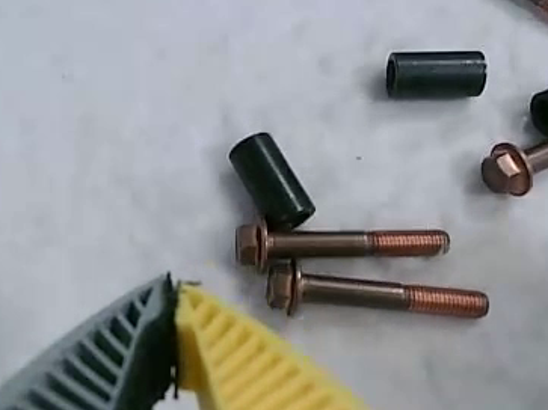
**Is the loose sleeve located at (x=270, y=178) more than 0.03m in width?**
no

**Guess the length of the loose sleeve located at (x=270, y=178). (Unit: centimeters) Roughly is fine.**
4cm

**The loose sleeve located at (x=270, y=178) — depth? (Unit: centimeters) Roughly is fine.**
23cm

